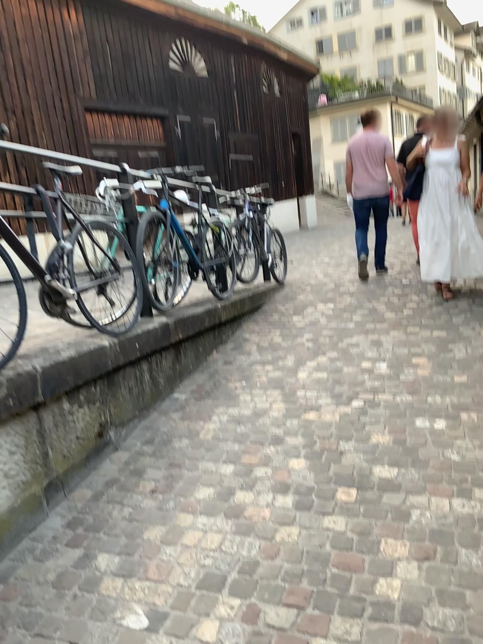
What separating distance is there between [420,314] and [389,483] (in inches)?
101

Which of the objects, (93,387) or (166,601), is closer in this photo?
(166,601)

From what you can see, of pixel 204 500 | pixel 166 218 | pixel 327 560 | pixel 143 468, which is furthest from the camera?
pixel 166 218

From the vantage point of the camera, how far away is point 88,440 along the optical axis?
110 inches

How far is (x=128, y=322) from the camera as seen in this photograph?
321 centimetres

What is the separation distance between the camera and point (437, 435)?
8.86ft

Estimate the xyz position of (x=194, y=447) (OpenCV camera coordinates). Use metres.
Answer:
(-0.26, 0.68, 2.87)

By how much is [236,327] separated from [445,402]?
7.35 feet

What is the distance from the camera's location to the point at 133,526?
230cm

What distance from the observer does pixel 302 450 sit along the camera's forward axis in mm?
2715

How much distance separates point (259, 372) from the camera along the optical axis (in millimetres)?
3793

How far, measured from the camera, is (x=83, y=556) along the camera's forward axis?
84.8 inches

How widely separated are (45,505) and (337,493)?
1.33 m

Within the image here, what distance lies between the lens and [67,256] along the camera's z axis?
265cm

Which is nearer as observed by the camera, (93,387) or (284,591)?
(284,591)

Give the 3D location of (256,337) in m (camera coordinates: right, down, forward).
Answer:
(0.12, 0.14, 4.55)

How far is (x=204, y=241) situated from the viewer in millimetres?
4805

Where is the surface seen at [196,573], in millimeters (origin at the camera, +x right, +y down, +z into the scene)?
(-170, 933, 1978)

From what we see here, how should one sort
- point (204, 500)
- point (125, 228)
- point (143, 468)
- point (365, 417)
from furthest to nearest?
point (125, 228)
point (365, 417)
point (143, 468)
point (204, 500)

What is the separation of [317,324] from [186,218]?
4.72 ft

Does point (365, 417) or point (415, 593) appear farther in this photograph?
point (365, 417)

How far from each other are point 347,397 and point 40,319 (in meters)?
2.05

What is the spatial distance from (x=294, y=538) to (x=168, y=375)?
1.80 m
